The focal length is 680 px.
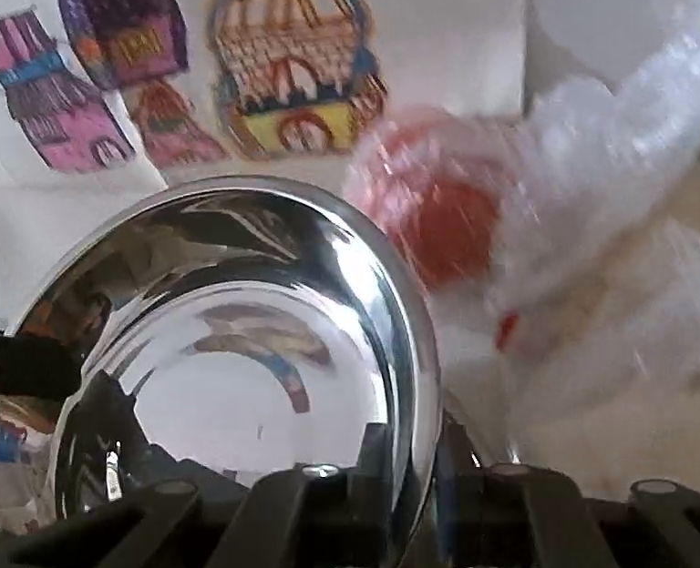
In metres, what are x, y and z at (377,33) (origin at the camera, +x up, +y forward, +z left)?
(0.105, 0.268, -0.010)

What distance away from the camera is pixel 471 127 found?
0.798ft

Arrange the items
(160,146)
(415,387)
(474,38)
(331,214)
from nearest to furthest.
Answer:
(415,387) < (331,214) < (474,38) < (160,146)

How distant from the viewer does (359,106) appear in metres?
0.30

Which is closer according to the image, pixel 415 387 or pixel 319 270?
pixel 415 387

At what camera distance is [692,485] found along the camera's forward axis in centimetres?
14.0

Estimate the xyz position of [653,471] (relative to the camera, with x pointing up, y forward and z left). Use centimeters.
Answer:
(-4.7, 14.8, -7.4)

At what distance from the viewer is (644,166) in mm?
211

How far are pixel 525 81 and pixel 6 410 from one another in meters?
0.23

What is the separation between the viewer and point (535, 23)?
9.75 inches

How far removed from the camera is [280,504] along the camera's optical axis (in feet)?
0.28

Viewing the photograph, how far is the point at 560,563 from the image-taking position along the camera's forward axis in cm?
6.8

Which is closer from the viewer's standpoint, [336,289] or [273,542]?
[273,542]

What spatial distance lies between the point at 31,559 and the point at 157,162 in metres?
0.31

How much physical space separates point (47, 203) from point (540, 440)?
333 mm

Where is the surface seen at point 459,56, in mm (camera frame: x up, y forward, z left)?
(95, 268, -45)

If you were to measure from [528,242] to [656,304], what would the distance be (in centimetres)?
6.2

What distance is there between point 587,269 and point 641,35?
3.90 inches

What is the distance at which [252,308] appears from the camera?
0.20m

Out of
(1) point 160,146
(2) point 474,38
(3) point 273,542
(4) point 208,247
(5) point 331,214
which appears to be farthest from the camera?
(1) point 160,146

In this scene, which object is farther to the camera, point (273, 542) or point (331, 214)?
point (331, 214)

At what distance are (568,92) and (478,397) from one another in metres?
0.12

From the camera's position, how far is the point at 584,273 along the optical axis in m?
0.23
